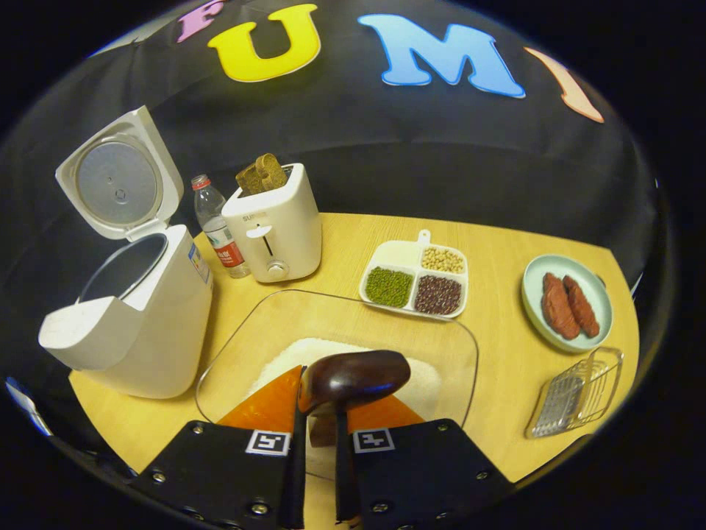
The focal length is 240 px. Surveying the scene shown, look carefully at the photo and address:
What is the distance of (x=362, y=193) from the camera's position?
58.3 centimetres

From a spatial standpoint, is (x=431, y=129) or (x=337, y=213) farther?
(x=337, y=213)

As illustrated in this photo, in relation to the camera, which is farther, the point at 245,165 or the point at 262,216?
the point at 245,165

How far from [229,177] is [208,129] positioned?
19.3cm

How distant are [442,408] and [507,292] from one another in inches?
8.58

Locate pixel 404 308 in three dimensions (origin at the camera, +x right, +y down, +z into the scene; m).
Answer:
(0.069, 0.064, 0.299)

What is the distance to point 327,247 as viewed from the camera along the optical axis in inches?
18.15

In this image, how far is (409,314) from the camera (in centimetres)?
29.2

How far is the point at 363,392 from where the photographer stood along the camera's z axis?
6.9cm

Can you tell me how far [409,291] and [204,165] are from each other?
0.717m

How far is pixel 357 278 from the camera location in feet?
1.236

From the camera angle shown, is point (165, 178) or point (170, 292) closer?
point (170, 292)

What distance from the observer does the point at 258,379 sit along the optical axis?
0.245 metres

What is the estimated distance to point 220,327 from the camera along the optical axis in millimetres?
318

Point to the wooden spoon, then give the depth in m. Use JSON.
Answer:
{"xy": [354, 372], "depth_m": 0.072}

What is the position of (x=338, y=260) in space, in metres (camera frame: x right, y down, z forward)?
(-0.025, -0.008, 0.421)

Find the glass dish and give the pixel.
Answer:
(361, 305)

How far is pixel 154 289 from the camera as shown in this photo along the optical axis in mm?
184

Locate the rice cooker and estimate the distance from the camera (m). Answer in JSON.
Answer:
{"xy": [140, 324], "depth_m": 0.151}

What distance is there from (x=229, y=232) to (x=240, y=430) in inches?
14.08
